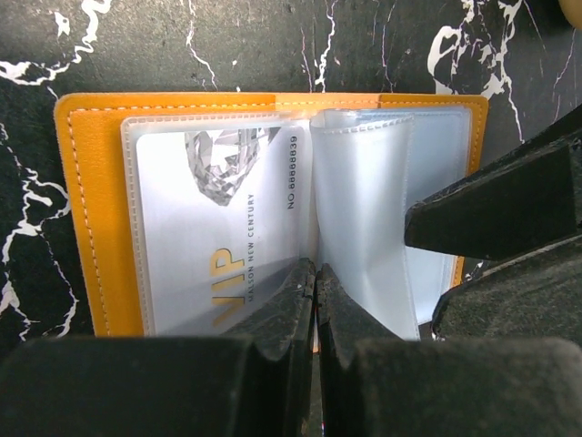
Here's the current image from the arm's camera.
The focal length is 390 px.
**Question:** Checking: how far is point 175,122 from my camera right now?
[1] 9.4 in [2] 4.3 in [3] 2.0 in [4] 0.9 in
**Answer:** 2

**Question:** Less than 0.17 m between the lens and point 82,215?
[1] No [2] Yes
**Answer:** 2

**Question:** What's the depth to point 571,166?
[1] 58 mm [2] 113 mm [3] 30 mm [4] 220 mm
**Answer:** 2

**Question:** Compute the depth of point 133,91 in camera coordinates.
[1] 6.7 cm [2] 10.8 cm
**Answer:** 2

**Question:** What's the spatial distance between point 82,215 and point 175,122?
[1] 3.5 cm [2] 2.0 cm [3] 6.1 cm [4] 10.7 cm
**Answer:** 1

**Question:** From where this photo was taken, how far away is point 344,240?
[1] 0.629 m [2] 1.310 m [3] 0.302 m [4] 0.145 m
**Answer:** 4

